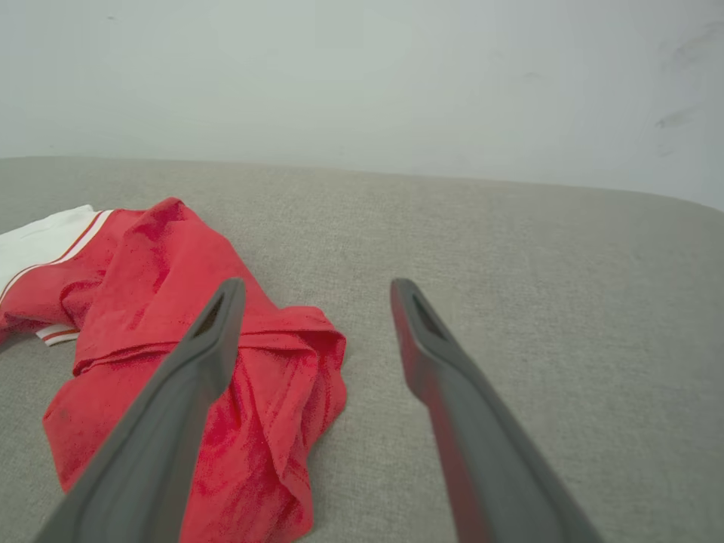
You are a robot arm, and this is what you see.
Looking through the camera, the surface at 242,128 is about 63.0 cm away.
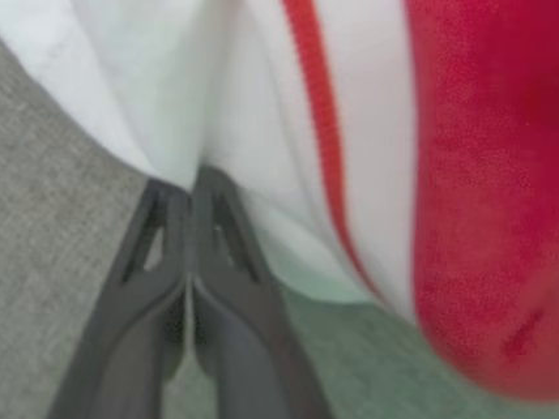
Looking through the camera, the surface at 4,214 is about 10.4 cm away.
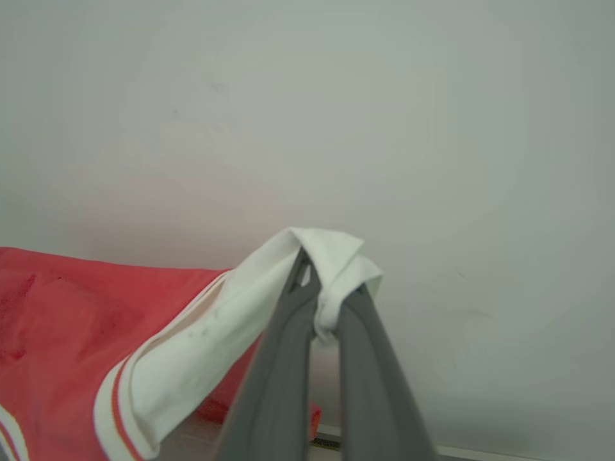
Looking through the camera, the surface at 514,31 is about 19.2 cm away.
